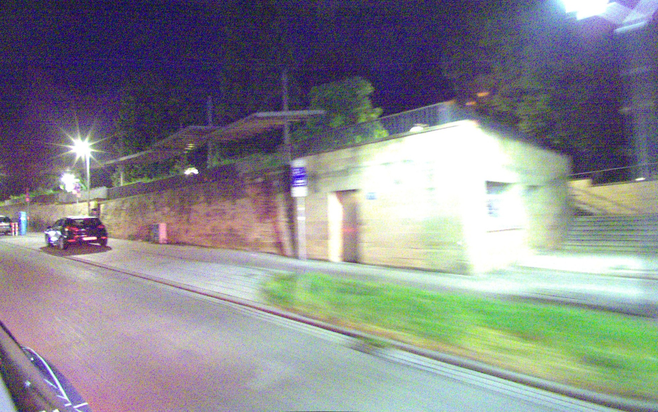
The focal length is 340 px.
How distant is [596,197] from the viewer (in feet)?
55.0

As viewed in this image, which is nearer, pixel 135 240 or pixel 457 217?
pixel 457 217

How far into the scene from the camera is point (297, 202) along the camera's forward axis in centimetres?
1152

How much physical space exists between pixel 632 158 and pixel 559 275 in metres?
18.6

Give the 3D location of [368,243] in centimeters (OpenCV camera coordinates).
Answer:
(126, 108, 972)

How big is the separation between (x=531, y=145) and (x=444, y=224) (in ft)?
17.1

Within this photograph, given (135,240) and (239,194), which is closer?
(239,194)

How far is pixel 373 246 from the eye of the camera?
9.59 m

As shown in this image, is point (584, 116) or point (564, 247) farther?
point (584, 116)

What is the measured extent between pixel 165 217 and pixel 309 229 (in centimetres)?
987

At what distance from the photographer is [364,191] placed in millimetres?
9889

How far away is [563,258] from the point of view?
31.1 feet

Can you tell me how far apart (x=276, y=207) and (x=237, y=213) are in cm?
230

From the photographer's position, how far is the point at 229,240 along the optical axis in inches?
551

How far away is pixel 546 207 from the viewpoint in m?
11.5

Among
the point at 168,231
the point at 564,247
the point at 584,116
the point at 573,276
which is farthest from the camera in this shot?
the point at 584,116

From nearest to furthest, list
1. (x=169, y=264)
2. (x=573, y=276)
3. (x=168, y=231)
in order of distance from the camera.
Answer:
1. (x=573, y=276)
2. (x=169, y=264)
3. (x=168, y=231)

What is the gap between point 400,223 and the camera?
916cm

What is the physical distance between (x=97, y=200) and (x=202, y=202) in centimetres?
1333

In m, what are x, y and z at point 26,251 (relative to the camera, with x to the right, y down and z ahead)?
(-13.97, 2.11, 16.07)

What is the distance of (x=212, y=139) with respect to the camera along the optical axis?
19766mm

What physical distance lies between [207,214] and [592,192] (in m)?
18.6

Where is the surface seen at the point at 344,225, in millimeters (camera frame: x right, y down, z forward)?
(646, 632, 10850)
